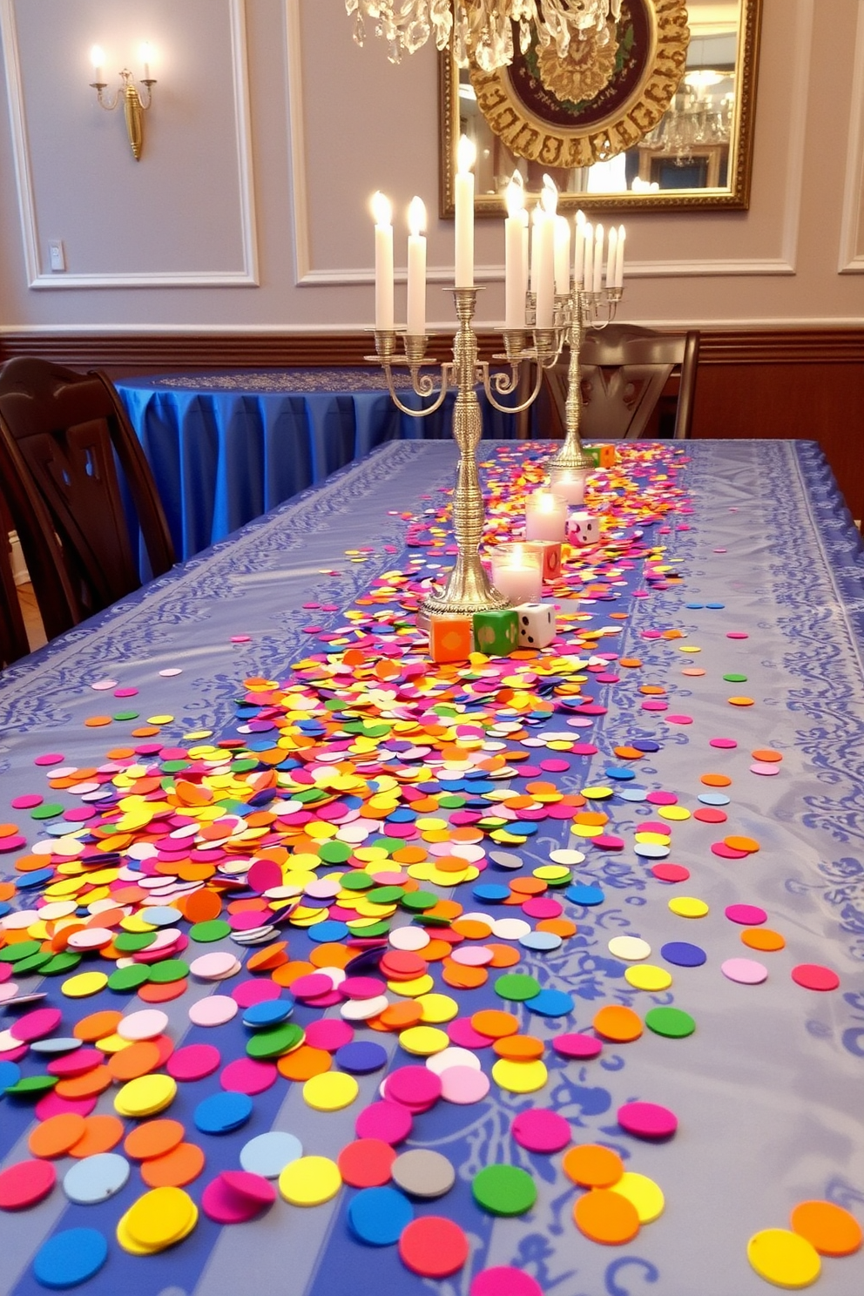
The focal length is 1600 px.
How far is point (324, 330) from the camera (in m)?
5.238
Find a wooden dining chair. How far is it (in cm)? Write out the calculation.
Position in the image: (624, 382)
Edges: (520, 428), (698, 355)
Size in the image = √((698 − 520)² + (428 − 355)²) = 192 px
True size ≈ 46.1 cm
Distance from the camera = focal length × true size ÷ size in the image = 1600 × 46.1 ÷ 192 = 384.2 cm
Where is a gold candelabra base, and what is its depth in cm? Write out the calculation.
Position in the image: (468, 438)
Edges: (465, 288), (465, 615)
Size in the image = 615 − 288 = 327 px
True size ≈ 46.6 cm
Distance from the camera = focal length × true size ÷ size in the image = 1600 × 46.6 ÷ 327 = 228.0 cm
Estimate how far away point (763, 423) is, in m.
5.106
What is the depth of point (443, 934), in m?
1.748
